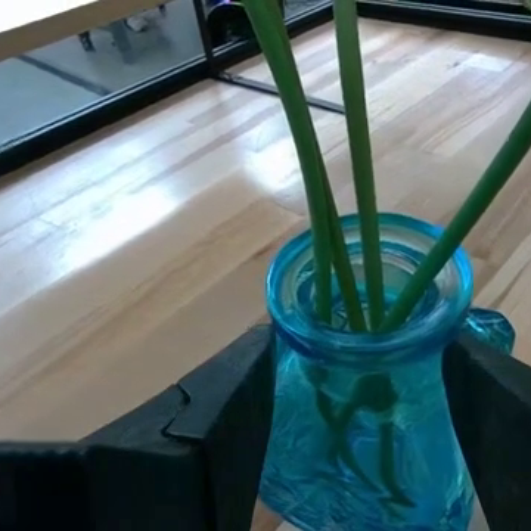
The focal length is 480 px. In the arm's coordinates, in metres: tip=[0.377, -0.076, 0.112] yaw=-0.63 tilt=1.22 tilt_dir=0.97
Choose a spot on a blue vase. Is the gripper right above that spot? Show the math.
Blue vase: at (365, 472)
Where the gripper would land: (367, 352)
Gap right in the picture ≈ -0.002 m
Gap up in the picture ≈ -0.016 m
Picture right, in the arm's axes = (cos(yaw), sin(yaw)) = (cos(-0.63), sin(-0.63)) = (0.808, -0.589)
Picture up, in the arm's axes = (-sin(yaw), cos(yaw)) = (0.589, 0.808)
Move = gap right · picture right + gap up · picture up = -0.002 · (0.808, -0.589) + (-0.016) · (0.589, 0.808) = (-0.011, -0.012) m
Target = tip + move = (0.377, -0.076) + (-0.011, -0.012) = (0.366, -0.088) m
Distance to move = √((-0.011)² + (-0.012)²) = 0.016 m
Lined up (within 0.02 m)? 0.016 < 0.02, so yes
